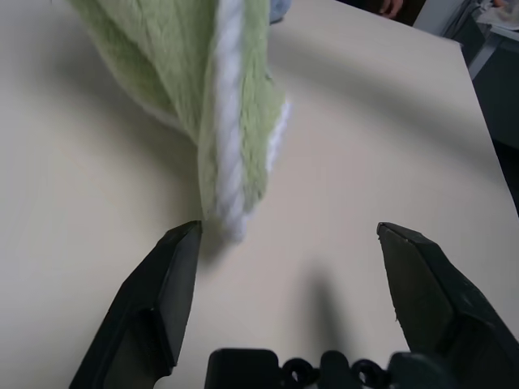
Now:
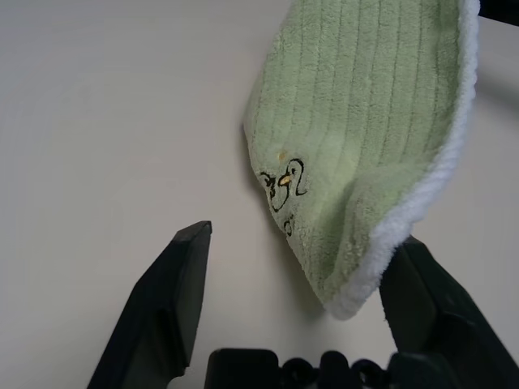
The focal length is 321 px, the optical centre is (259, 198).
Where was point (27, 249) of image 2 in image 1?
out of view
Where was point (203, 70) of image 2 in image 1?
out of view
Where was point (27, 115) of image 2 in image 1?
out of view
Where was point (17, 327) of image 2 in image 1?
out of view
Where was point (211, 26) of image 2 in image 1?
out of view
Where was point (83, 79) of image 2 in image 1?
out of view
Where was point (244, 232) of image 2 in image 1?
out of view
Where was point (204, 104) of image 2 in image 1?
out of view
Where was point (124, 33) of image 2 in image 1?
out of view
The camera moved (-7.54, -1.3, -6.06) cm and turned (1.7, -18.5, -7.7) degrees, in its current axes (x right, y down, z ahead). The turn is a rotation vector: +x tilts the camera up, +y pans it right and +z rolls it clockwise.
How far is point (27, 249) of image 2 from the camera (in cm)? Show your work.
In image 1: out of view, so can't triangulate
Estimated depth ≈ 17.4 cm
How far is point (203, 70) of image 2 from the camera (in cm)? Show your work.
In image 1: out of view, so can't triangulate
Estimated depth ≈ 33.9 cm
